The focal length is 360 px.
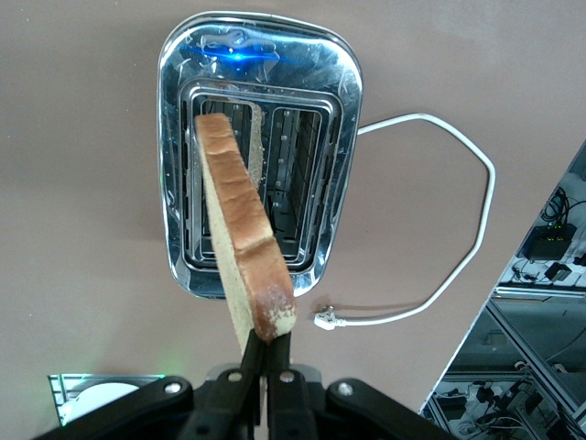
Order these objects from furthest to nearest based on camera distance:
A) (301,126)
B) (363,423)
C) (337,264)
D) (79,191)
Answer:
(337,264) > (79,191) > (301,126) > (363,423)

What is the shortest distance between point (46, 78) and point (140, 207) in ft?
0.587

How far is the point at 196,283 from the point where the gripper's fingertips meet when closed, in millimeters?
188

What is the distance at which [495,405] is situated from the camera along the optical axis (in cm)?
207.8

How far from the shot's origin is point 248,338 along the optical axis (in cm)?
14.8

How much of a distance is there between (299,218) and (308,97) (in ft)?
0.372

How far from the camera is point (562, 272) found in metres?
1.540

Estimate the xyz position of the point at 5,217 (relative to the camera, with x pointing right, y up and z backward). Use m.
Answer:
(-0.381, 0.005, -0.462)

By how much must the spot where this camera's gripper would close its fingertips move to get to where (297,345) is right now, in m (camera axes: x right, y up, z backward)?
(0.014, -0.171, -0.496)

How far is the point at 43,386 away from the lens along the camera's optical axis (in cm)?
63.1

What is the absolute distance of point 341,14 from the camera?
0.392 meters

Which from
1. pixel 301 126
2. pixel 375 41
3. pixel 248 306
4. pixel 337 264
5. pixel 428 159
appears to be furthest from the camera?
pixel 337 264

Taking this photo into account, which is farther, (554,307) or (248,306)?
(554,307)

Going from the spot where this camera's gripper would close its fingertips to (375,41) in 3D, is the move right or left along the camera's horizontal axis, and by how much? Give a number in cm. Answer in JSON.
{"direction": "right", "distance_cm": 10.5}

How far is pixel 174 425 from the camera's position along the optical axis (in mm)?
105

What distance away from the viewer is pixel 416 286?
0.621m

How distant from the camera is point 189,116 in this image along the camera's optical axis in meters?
0.256

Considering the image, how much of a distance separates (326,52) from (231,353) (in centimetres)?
55.9

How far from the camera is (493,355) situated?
200.5 centimetres

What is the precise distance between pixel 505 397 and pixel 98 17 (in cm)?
253.3

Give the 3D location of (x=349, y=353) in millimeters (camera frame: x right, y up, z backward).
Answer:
(106, -258, -692)

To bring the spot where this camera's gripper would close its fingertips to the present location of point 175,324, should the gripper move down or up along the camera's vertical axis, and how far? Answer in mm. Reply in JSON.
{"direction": "down", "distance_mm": 115}

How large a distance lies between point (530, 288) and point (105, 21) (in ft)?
6.103

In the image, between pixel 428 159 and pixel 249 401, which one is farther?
pixel 428 159

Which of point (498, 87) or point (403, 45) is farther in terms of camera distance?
point (498, 87)

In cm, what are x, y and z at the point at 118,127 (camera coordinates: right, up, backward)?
(-21.3, 11.3, -42.4)

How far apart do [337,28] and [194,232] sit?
279mm
